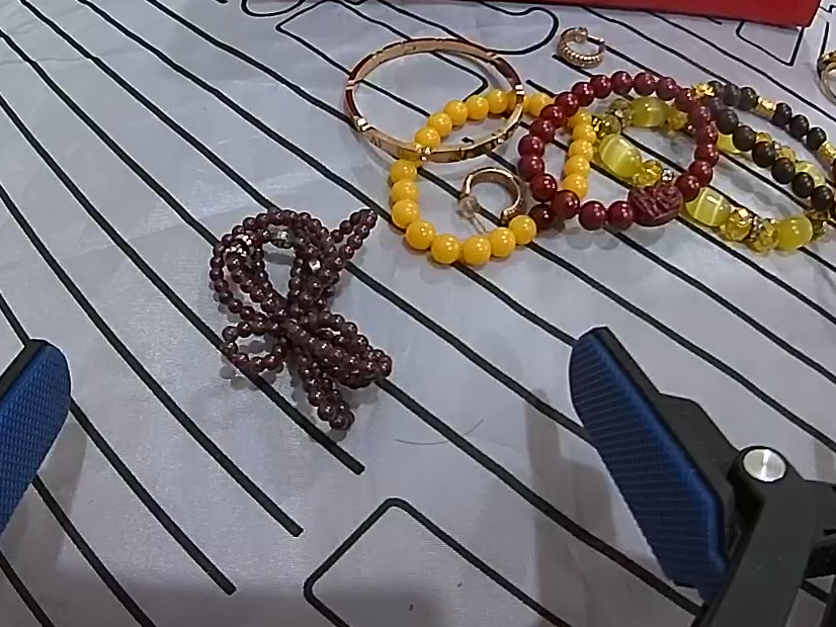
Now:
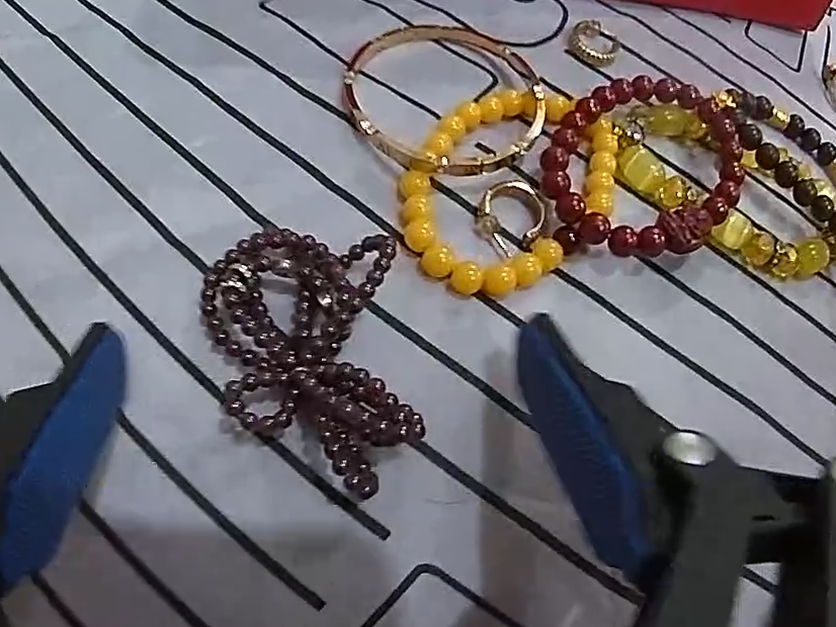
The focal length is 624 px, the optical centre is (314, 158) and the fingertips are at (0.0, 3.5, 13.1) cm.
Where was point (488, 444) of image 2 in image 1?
[459, 393]
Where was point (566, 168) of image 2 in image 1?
[541, 154]
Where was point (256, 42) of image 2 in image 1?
[271, 59]
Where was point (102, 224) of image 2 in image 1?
[132, 209]
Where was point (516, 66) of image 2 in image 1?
[502, 69]
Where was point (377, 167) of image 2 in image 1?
[371, 159]
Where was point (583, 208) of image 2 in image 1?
[555, 188]
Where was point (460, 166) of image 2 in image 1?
[440, 153]
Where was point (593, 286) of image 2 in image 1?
[568, 258]
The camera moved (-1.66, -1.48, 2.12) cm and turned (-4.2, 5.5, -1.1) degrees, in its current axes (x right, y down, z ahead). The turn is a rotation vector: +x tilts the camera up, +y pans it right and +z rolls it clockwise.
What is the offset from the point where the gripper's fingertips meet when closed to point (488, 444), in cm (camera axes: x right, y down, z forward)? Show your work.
Same point in image 1: (459, 393)
Lens distortion: too large to triangulate
Depth by eye ≈ 11.3 cm
Right of the camera ≈ 3.5 cm
Down from the camera ≈ 5.8 cm
Offset = (right, down, depth) - fingertips = (3.5, 5.8, 11.3) - (0.0, 3.5, 13.1) = (3.5, 2.3, -1.8) cm
Between the fingers? maybe
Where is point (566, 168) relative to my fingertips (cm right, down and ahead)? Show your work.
Same point in image 1: (541, 154)
Lens distortion: small
Without the rotation = (541, 154) rotated by (4.2, -5.5, 1.1) degrees = (476, 113)
Parallax in x = 476 - 566 = -90 px
Pixels from centre = 476 - 314 = 162 px
Depth = (focal length · move right - pixels from centre · move ahead) / parallax = (624 · (-1.66) - 162 · 2.12) / (-90) = (-1035.84 - 343.44) / (-90) = -1379.28 / (-90) = 15.3 cm
Right of the camera ≈ 6.6 cm
Down from the camera ≈ 0.3 cm
Offset = (right, down, depth) - fingertips = (6.6, 0.3, 15.3) - (0.0, 3.5, 13.1) = (6.6, -3.2, 2.2) cm
Between the fingers? no
